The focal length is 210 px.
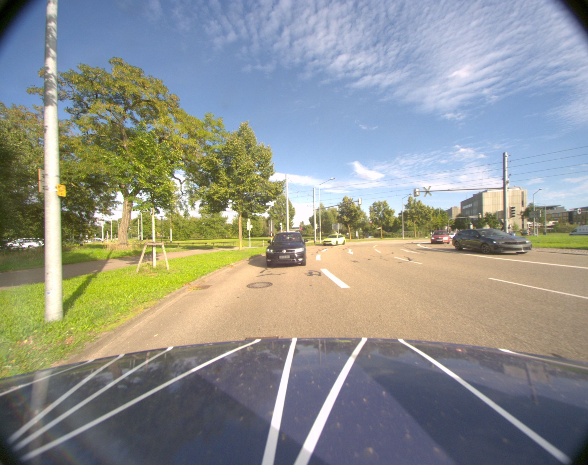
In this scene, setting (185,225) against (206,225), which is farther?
(206,225)

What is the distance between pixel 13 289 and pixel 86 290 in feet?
9.98

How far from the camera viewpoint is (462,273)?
7477mm

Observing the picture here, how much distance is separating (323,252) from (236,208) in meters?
8.00

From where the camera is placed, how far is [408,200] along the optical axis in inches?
1998

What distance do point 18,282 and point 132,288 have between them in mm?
5386

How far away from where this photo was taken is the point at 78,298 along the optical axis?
5245 mm

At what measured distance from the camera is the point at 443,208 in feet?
250

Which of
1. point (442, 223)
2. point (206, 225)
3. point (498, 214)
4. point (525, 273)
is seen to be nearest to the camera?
point (525, 273)

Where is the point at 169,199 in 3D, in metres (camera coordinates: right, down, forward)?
(-4.86, -1.38, 7.99)

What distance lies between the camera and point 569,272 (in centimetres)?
702

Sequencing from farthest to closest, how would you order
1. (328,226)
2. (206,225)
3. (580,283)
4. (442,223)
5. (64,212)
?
(442,223) → (206,225) → (328,226) → (64,212) → (580,283)

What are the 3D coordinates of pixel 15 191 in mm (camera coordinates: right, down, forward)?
(-14049, -2161, 10385)

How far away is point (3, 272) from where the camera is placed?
874 cm

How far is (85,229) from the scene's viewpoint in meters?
21.6

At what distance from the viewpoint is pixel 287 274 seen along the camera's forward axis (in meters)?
8.50

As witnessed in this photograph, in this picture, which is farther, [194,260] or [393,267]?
[194,260]

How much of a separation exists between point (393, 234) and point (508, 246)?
179 ft

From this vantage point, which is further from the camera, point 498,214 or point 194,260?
point 498,214

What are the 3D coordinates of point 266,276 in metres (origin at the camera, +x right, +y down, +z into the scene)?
(-1.13, 1.64, 8.09)

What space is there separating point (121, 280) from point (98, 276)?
7.15 ft

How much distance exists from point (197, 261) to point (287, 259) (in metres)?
6.92

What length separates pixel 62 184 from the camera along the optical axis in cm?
1465
